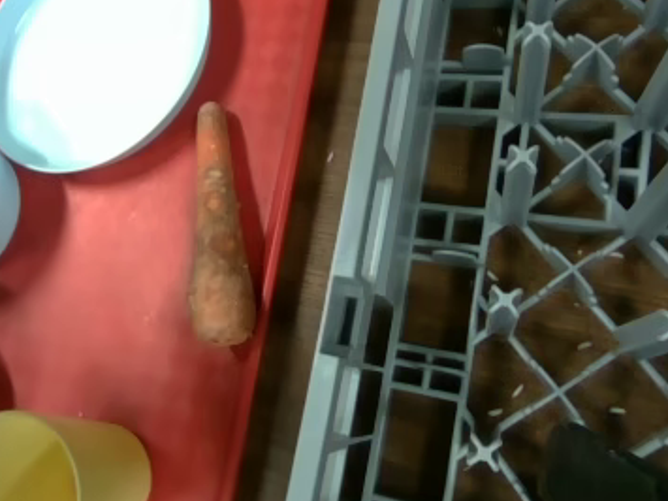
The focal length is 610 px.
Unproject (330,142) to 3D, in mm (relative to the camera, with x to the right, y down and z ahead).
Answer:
(-3, -62, 352)

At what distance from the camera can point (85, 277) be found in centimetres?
36.9

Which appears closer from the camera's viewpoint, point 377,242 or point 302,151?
point 377,242

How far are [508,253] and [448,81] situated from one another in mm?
94

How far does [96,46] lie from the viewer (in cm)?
40.5

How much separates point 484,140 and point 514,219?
0.053m

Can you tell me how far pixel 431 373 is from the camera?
296 millimetres

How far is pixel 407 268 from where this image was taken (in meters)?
0.308

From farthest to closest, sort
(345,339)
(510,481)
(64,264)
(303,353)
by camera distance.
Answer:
1. (64,264)
2. (303,353)
3. (510,481)
4. (345,339)

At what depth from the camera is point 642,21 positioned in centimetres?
31.0

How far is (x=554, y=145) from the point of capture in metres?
0.304

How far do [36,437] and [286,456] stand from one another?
0.416ft

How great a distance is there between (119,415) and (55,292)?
0.091 m

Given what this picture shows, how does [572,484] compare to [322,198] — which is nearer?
[572,484]

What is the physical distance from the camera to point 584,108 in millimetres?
310

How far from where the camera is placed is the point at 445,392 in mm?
291

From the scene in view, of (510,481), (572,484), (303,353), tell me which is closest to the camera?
(572,484)

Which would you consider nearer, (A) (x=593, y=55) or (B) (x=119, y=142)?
(A) (x=593, y=55)

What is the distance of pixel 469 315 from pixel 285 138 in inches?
5.60

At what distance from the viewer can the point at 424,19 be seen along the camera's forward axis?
0.287m

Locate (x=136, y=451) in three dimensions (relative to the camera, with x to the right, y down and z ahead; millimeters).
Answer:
(-108, 109, 325)

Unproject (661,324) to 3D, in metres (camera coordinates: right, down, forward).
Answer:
(0.106, 0.024, 0.216)
